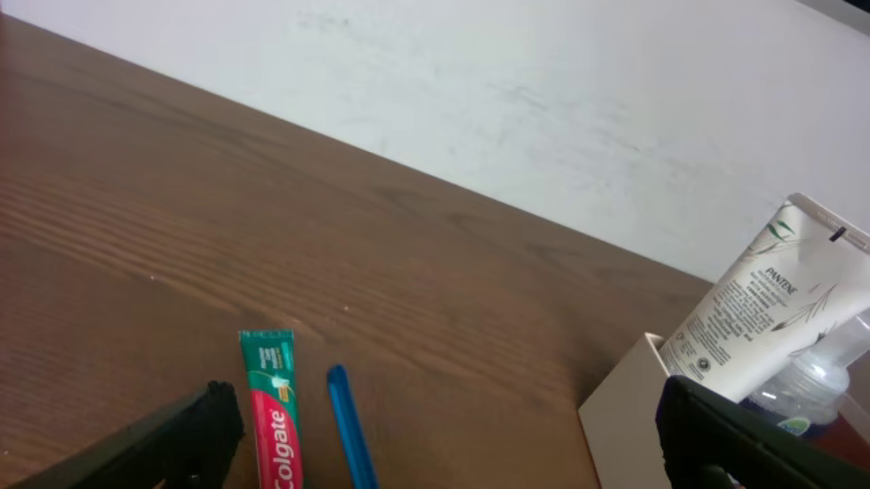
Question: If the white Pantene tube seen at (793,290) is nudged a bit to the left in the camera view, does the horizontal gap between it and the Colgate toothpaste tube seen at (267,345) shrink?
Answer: yes

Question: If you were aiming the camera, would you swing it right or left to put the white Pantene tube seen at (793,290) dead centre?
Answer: right

